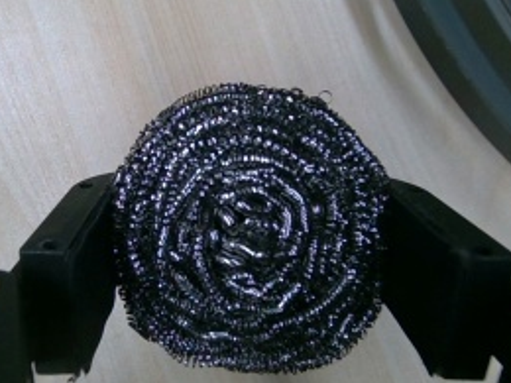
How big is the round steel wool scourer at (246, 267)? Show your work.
Real span ~ 5.6 cm
Endpoints: (241, 369), (256, 87)
Span in the image = sqrt((256 - 241)**2 + (369 - 87)**2) = 282 px
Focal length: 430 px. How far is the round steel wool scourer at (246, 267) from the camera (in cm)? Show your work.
Depth = focal length * real span / span in the image = 430 * 5.6 / 282 = 8.5 cm
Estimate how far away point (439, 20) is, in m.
0.144
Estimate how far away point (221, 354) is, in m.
0.084
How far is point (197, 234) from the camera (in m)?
0.082
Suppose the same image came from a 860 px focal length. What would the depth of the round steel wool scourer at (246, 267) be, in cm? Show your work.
Depth = focal length * real span / span in the image = 860 * 5.6 / 282 = 17.1 cm
